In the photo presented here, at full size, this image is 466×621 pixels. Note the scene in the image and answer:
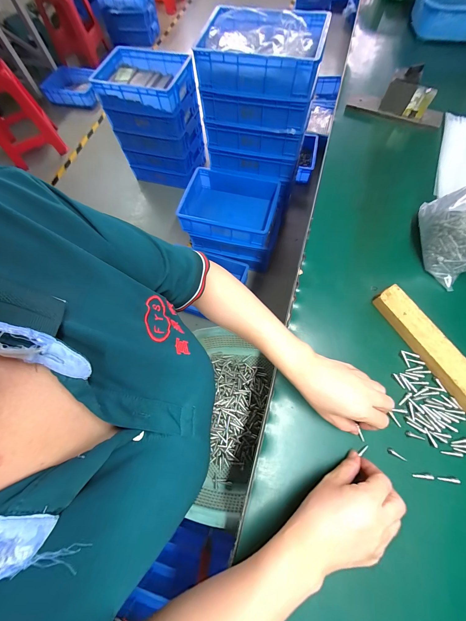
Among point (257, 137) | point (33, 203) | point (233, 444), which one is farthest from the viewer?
point (257, 137)

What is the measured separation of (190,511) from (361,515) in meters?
0.245

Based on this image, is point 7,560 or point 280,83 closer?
point 7,560

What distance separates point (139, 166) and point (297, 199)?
0.959 m

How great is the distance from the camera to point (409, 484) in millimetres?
310

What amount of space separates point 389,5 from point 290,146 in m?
0.466

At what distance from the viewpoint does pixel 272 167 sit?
1.061 meters

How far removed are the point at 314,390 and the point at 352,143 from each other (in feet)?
1.910

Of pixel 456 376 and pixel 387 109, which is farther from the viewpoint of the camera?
pixel 387 109

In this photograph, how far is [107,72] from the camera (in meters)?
1.156

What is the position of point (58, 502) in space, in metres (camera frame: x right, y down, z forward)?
(-0.100, 0.111, 0.140)

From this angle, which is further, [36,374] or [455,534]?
[455,534]

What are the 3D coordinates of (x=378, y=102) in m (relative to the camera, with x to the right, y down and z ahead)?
(0.331, -0.471, 0.553)

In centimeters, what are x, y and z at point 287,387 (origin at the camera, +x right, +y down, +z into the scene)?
(8.2, 11.6, 36.3)

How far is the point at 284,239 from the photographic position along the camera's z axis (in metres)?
1.367

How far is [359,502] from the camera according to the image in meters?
0.251

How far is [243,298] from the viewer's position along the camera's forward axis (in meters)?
0.347

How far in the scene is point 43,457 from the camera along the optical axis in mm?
151

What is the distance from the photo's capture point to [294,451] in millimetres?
327

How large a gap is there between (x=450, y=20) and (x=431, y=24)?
42mm

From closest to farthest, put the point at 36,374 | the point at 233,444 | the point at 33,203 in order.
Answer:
the point at 36,374 < the point at 33,203 < the point at 233,444

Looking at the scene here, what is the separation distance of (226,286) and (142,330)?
0.514 ft

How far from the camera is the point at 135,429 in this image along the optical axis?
7.46 inches
